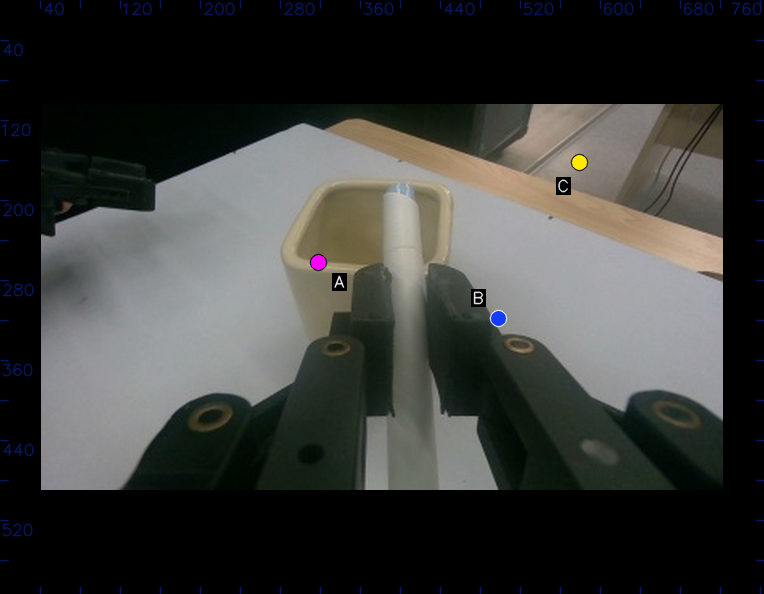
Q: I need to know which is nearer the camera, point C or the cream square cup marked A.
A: Looks like the cream square cup marked A.
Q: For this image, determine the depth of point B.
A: I'd say 10.6 inches.
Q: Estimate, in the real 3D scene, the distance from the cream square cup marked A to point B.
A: Roughly 6.5 inches.
